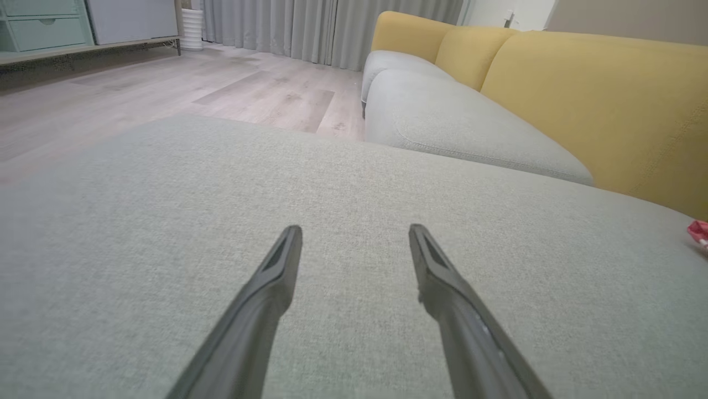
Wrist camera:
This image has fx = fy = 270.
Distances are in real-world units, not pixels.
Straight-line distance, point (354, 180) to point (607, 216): 13.8 inches.
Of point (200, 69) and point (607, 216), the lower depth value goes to point (607, 216).
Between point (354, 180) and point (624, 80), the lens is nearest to point (354, 180).
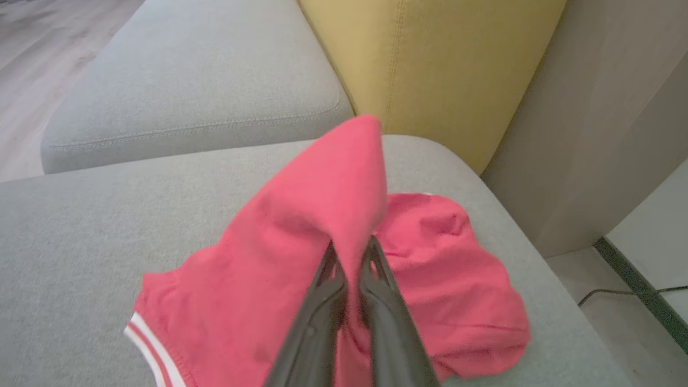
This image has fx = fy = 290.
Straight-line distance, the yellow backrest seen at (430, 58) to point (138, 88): 19.8 inches.
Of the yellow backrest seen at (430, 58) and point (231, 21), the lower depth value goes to the yellow backrest seen at (430, 58).
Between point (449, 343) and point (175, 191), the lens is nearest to point (449, 343).
